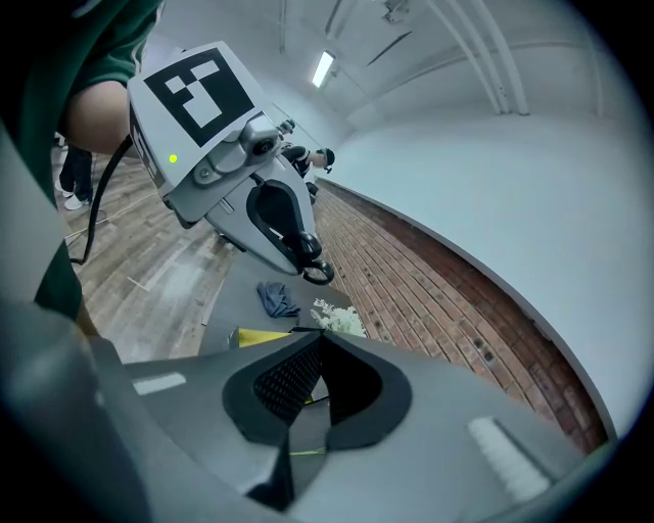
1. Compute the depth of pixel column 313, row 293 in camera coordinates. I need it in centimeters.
77.8 centimeters
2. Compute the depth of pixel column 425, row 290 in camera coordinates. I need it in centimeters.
74.5 centimeters
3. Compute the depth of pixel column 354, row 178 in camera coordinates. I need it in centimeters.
188.9 centimeters
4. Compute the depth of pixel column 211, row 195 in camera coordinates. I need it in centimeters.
9.3 centimeters
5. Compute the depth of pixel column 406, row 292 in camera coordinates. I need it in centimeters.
82.6 centimeters
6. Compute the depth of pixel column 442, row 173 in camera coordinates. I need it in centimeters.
83.9 centimeters
